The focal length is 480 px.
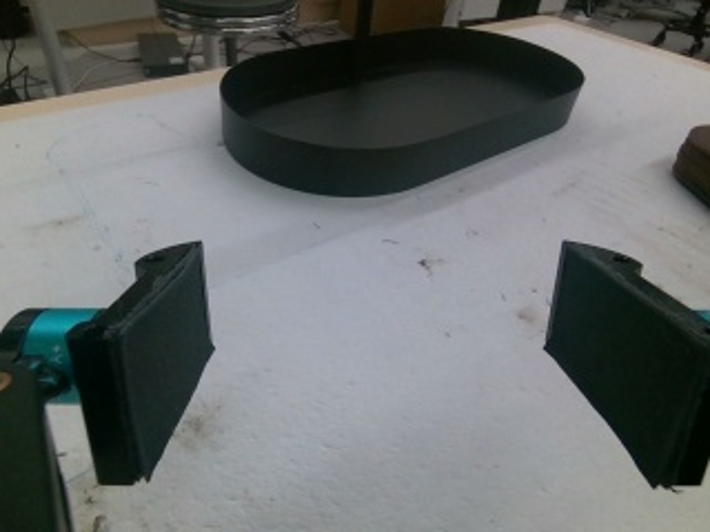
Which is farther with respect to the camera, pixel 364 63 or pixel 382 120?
pixel 364 63

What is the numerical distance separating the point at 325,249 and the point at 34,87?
187.7 centimetres

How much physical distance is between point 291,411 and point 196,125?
225mm

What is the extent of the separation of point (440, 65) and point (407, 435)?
37.5cm

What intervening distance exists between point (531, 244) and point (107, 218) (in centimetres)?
21.7

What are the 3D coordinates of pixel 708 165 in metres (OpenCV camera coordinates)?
(0.214, -0.061, 0.298)

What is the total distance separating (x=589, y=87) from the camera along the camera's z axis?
448 millimetres

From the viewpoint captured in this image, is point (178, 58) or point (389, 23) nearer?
point (178, 58)

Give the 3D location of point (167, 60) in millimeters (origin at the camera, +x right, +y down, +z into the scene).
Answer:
(-790, -864, 1990)

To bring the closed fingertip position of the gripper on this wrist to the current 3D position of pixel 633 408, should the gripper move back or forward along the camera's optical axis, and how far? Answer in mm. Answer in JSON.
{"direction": "back", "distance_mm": 32}

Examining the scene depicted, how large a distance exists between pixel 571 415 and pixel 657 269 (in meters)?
0.117

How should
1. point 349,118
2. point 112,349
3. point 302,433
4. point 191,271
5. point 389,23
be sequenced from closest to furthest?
1. point 112,349
2. point 191,271
3. point 302,433
4. point 349,118
5. point 389,23

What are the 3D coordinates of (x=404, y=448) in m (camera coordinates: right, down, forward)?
(0.017, 0.061, 0.161)

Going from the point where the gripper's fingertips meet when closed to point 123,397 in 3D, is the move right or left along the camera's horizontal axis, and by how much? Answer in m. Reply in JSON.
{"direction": "left", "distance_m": 0.039}

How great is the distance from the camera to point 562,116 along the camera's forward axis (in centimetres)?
35.9

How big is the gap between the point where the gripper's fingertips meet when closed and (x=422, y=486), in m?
0.075

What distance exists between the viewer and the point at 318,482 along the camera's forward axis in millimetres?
150

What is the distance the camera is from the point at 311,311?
203 millimetres

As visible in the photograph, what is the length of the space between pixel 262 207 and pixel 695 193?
0.885 feet

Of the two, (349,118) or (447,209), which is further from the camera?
(349,118)

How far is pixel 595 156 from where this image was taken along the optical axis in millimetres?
341

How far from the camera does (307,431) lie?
0.162 metres

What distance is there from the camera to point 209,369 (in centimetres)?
17.7

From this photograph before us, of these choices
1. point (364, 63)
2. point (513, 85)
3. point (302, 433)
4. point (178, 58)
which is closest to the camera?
point (302, 433)

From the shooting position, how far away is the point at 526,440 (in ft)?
0.553

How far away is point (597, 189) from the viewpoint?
1.002ft

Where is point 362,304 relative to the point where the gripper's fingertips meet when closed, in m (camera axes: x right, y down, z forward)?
(-0.002, 0.009, 0.096)
